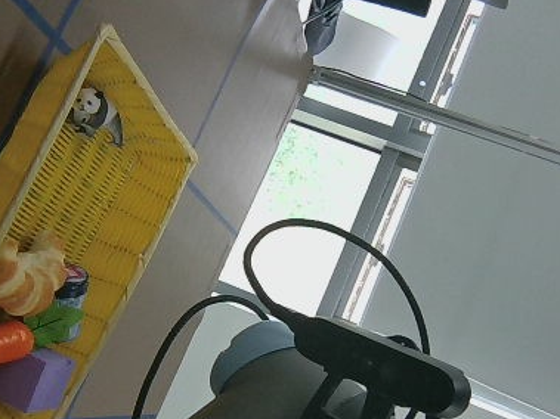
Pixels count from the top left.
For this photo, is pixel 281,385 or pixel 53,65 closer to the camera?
pixel 281,385
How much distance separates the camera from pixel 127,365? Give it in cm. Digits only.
111.2
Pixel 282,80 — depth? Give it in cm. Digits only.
132.9
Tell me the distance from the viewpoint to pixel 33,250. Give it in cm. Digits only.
71.6
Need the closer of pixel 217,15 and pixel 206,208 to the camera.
pixel 217,15
